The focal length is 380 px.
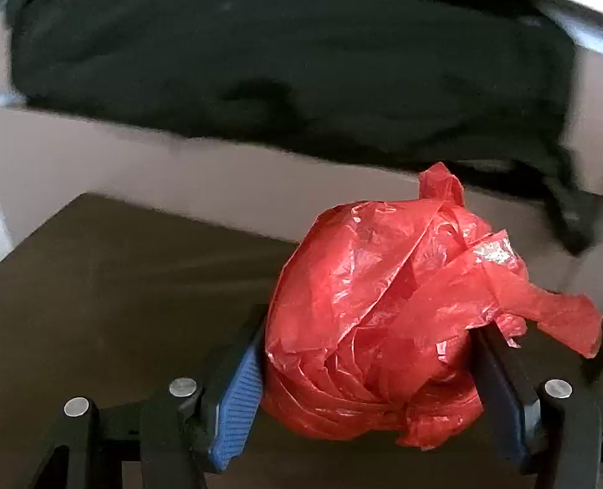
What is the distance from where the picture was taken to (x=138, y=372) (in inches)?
10.11

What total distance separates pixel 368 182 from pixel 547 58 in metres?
0.191

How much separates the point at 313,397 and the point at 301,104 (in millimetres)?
254

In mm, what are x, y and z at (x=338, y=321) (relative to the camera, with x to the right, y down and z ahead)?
(9, 19, 94)

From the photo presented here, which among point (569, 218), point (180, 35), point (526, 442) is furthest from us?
point (180, 35)

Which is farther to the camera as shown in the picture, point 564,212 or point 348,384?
point 564,212

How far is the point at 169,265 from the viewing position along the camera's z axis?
1.162 ft

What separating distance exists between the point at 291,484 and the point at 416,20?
33.3 cm

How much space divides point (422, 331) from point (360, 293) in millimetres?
18

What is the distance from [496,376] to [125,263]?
0.348 metres

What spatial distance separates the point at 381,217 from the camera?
0.106 metres

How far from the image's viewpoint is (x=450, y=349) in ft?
0.307

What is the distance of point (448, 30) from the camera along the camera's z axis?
0.244 meters

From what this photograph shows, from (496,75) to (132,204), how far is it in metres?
0.412

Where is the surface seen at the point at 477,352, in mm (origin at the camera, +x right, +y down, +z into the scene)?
(46, 30, 92)

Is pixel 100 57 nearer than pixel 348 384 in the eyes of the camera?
No

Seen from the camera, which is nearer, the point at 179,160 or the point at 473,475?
the point at 473,475

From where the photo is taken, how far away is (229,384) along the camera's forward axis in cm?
8.1

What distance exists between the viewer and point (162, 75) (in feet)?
1.056

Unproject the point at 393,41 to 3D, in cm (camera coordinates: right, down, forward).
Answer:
(6.6, -15.6, 25.9)

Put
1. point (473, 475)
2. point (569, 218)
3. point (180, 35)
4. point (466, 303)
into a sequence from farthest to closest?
point (180, 35) → point (569, 218) → point (473, 475) → point (466, 303)

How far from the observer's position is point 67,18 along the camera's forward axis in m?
0.321

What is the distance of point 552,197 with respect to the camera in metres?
0.278
